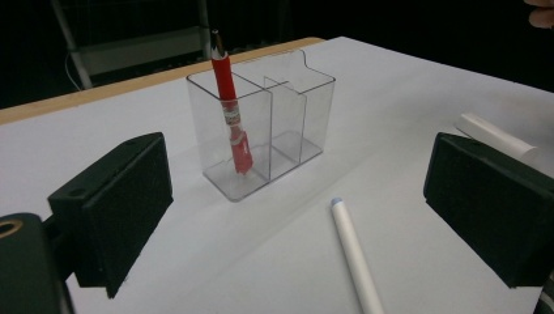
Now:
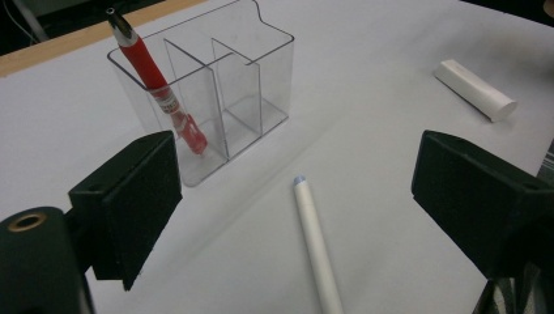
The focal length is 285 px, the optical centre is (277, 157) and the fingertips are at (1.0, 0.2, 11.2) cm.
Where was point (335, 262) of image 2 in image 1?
[374, 276]
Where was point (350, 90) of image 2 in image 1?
[379, 134]
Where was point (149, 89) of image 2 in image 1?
[221, 99]
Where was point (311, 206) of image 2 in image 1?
[349, 223]
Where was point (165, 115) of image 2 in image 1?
[227, 127]
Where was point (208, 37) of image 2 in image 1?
[262, 75]
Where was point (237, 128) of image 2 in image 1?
[277, 157]
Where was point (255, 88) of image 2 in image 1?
[300, 117]
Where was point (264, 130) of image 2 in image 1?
[302, 159]
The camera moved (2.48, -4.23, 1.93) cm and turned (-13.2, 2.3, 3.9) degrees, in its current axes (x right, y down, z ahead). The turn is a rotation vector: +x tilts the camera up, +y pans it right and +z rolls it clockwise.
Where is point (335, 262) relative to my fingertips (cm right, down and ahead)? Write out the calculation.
In image 1: (374, 276)
Lens distortion: small
Without the rotation = (374, 276) rotated by (13.2, -2.3, -3.9) degrees = (361, 198)
Parallax in y = 198 - 262 = -64 px
Pixels from centre = 198 - 157 = 41 px
Depth = (focal length * move down - pixels from centre * move ahead) / parallax = (285 * (-4.23) - 41 * 1.93) / (-64) = (-1205.55 - 79.13) / (-64) = -1284.68 / (-64) = 20.1 cm
Right of the camera = (x - centre x) * depth / focal length = (335 - 277) * 20.1 / 285 = 4.1 cm
Down from the camera = (y - centre y) * depth / focal length = (262 - 157) * 20.1 / 285 = 7.4 cm
Offset = (right, down, depth) - fingertips = (4.1, 7.4, 20.1) - (1.0, 0.2, 11.2) = (3.1, 7.2, 8.9) cm
If I closed now, would that point be between the fingertips? no
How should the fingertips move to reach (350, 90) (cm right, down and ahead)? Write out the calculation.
In image 1: (379, 134)
Lens distortion: small
Without the rotation = (379, 134) rotated by (13.2, -2.3, -3.9) degrees = (367, 59)
Parallax in y = 59 - 90 = -31 px
Pixels from centre = 59 - 157 = -98 px
Depth = (focal length * move down - pixels from centre * move ahead) / parallax = (285 * (-4.23) - (-98) * 1.93) / (-31) = (-1205.55 - (-189.14)) / (-31) = -1016.41 / (-31) = 32.8 cm
Right of the camera = (x - centre x) * depth / focal length = (350 - 277) * 32.8 / 285 = 8.4 cm
Down from the camera = (y - centre y) * depth / focal length = (90 - 157) * 32.8 / 285 = -7.7 cm
Offset = (right, down, depth) - fingertips = (8.4, -7.7, 32.8) - (1.0, 0.2, 11.2) = (7.4, -7.9, 21.6) cm
If I closed now, would that point be between the fingertips? no
